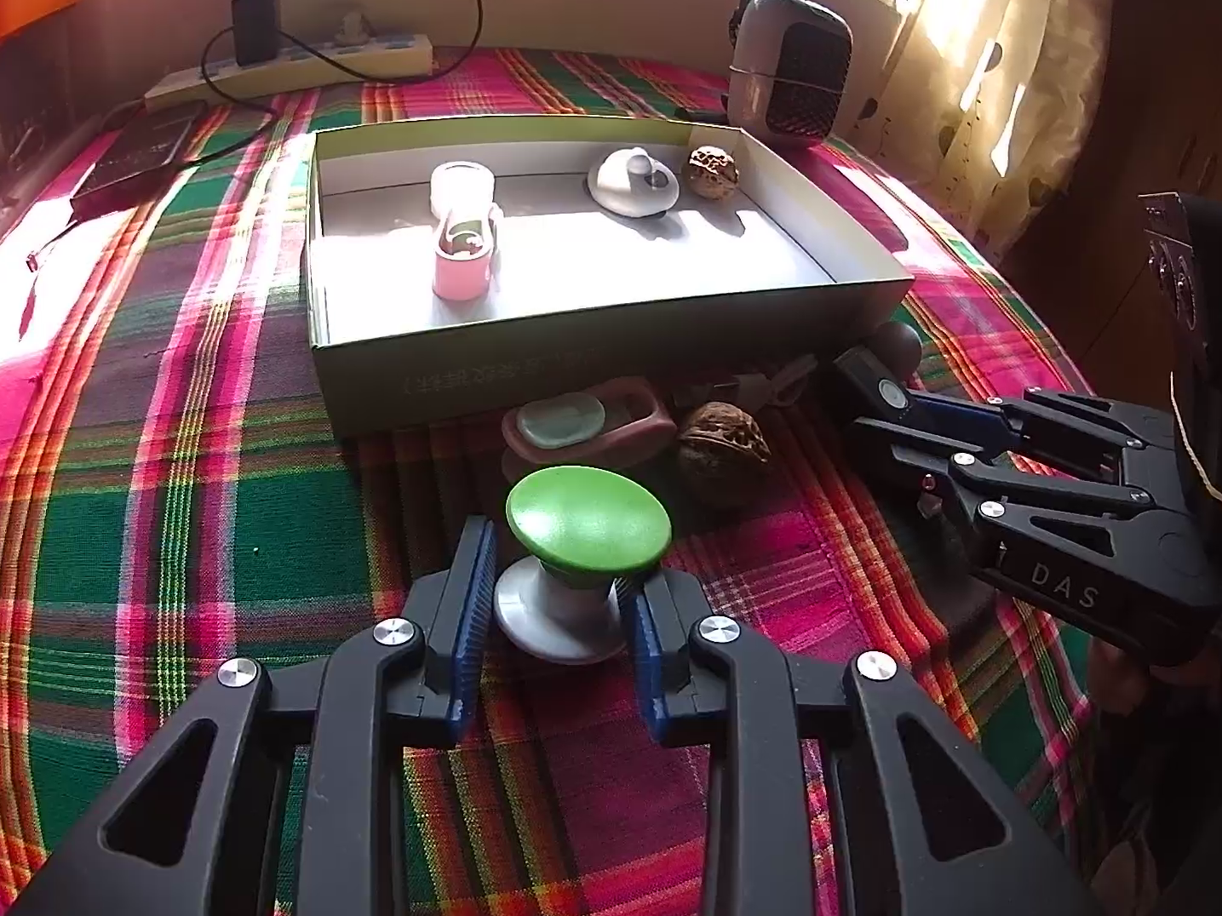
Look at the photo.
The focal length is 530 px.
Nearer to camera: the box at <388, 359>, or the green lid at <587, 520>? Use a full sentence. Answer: Comparing the box at <388, 359> and the green lid at <587, 520>, the smaller distance from the camera belongs to the green lid.
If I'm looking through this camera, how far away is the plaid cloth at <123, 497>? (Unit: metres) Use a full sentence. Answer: In camera coordinates, the plaid cloth at <123, 497> has a depth of 0.116 metres.
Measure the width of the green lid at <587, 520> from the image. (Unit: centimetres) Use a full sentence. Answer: The green lid at <587, 520> is approximately 3.2 centimetres in width.
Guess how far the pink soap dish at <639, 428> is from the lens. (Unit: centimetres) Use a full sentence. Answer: The range from the camera to the pink soap dish at <639, 428> is 13.5 centimetres.
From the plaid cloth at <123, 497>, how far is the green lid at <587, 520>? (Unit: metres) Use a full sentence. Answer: Measured point to point, the plaid cloth at <123, 497> and the green lid at <587, 520> are 0.136 metres apart.
